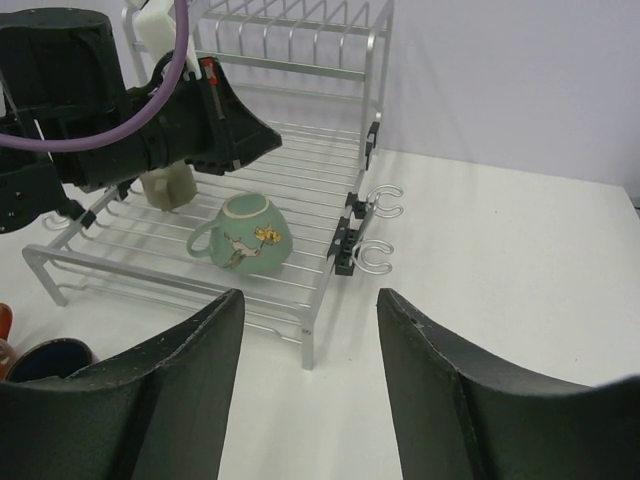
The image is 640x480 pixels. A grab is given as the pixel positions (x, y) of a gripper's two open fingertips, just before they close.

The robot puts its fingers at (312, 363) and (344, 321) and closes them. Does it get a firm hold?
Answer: No

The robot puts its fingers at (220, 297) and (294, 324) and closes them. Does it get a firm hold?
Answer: No

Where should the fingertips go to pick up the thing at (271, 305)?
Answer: [[239, 310], [324, 333]]

